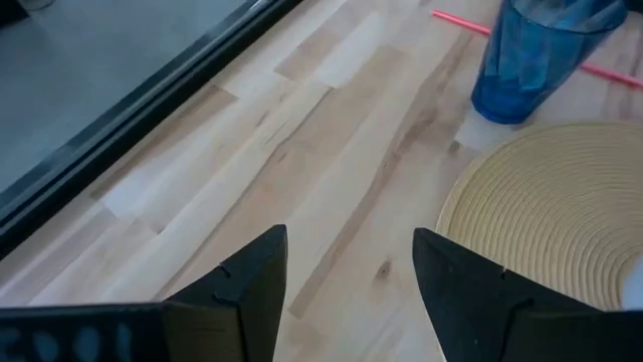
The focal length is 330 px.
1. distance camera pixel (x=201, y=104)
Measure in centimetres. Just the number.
36.3
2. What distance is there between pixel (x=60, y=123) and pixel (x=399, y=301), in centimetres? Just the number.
188.0
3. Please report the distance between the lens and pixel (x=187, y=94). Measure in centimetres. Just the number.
36.5
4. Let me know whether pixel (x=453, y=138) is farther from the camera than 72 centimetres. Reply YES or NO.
NO
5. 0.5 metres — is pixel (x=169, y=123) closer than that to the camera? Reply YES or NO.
YES
